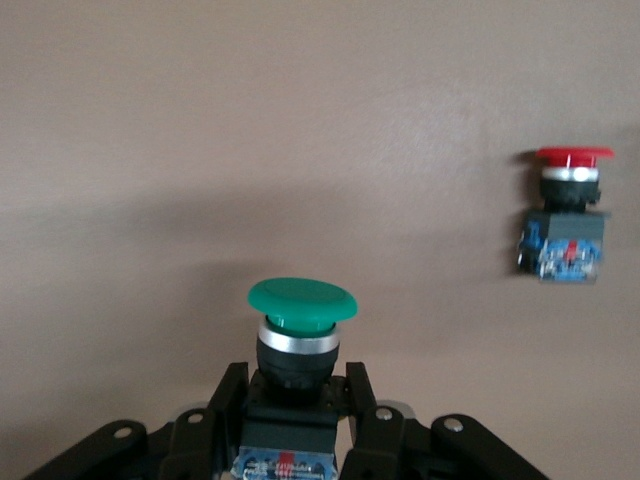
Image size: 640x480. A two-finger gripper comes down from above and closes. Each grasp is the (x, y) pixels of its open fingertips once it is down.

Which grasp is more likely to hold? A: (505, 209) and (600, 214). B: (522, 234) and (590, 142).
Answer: A

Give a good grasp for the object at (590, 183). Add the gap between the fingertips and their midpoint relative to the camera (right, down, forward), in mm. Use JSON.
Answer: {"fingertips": [[491, 205], [614, 221]], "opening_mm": 80, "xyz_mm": [145, -18, 241]}

